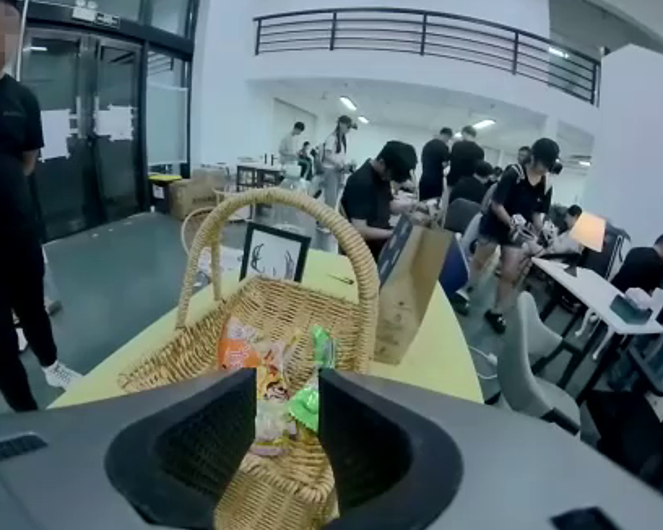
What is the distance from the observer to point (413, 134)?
680.9cm

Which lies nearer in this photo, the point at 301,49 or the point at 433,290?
the point at 433,290

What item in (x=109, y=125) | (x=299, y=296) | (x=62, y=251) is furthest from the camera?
(x=109, y=125)

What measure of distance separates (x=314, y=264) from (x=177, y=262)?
1.859m

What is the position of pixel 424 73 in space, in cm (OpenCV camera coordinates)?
(150.1, -280.7, 308.9)

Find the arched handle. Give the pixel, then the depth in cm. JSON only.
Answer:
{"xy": [296, 197], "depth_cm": 14.1}

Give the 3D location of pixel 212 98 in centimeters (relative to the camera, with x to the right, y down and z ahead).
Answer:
(-186.7, -273.6, 321.7)

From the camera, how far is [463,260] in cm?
119.0

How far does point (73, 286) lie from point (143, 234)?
3.887 ft

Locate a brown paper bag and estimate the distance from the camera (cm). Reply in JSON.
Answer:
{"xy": [411, 293], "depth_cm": 43.3}

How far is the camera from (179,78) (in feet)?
9.341

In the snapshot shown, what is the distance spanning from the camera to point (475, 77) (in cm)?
291.5

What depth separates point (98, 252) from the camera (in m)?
1.872

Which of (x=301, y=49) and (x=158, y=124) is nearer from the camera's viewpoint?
(x=158, y=124)

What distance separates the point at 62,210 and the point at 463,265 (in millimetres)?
3888

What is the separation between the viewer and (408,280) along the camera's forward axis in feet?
1.408

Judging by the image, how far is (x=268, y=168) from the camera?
341.3cm

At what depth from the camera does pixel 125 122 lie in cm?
225.4

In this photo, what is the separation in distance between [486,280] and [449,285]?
2082 millimetres
